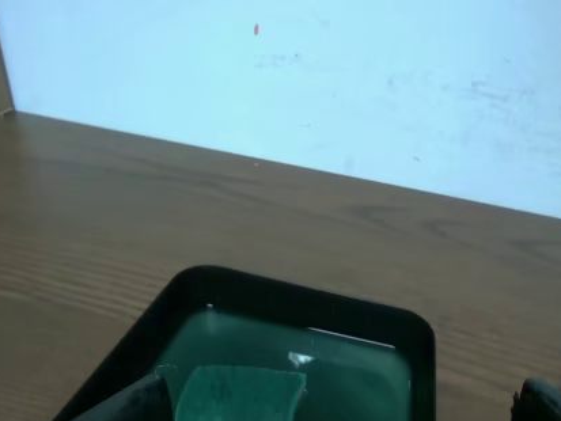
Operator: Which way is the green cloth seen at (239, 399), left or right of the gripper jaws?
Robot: Left.
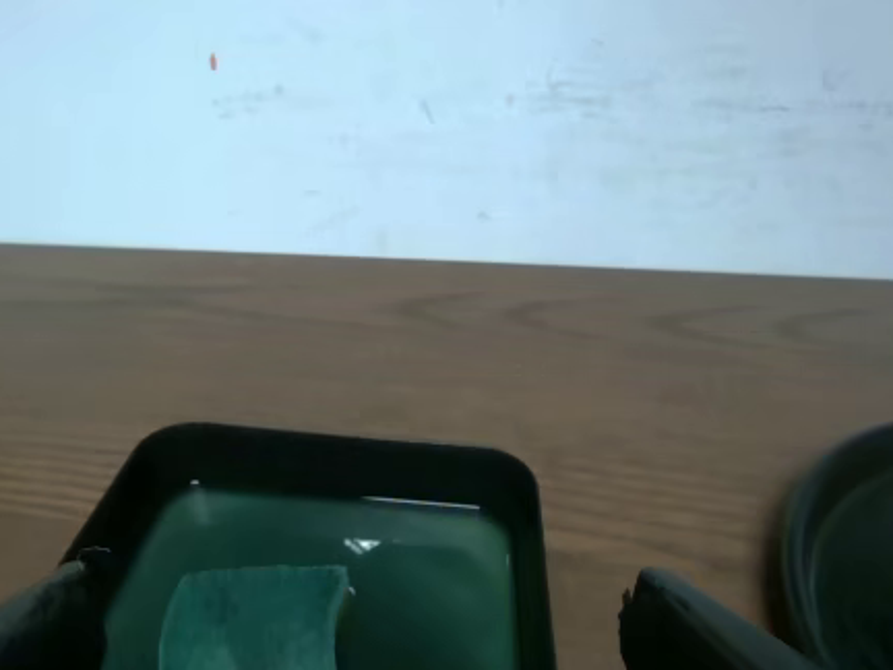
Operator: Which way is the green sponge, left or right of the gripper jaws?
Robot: Left.
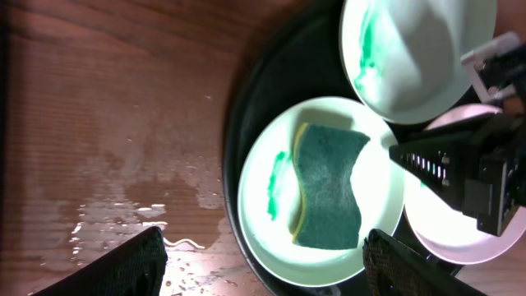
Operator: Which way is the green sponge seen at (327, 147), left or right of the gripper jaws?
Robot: Right.
